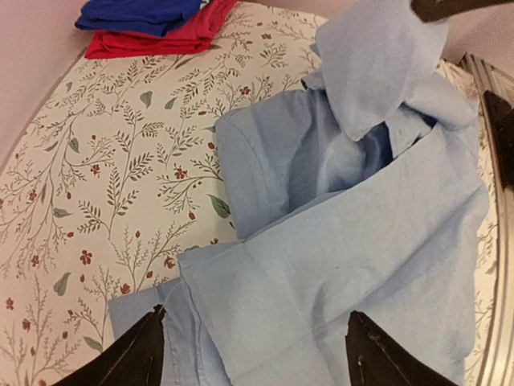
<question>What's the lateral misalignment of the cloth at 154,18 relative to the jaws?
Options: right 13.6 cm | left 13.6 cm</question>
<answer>left 13.6 cm</answer>
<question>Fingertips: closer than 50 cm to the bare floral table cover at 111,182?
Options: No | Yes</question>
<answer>Yes</answer>
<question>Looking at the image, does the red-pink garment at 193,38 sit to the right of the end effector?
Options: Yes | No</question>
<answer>No</answer>
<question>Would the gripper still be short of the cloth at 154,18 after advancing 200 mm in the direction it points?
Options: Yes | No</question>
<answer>Yes</answer>
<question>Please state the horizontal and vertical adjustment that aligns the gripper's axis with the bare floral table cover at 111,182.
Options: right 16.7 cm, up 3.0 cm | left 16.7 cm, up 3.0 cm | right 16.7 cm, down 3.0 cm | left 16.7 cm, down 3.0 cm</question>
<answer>left 16.7 cm, down 3.0 cm</answer>
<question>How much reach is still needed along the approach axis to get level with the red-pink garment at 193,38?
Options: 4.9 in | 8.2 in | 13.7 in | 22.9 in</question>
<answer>13.7 in</answer>
